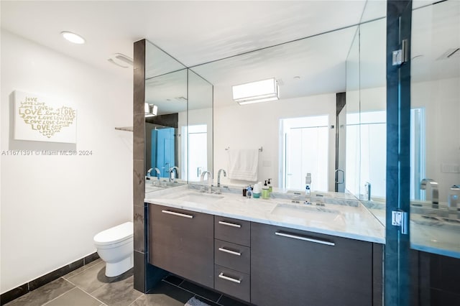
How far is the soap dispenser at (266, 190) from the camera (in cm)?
182.5
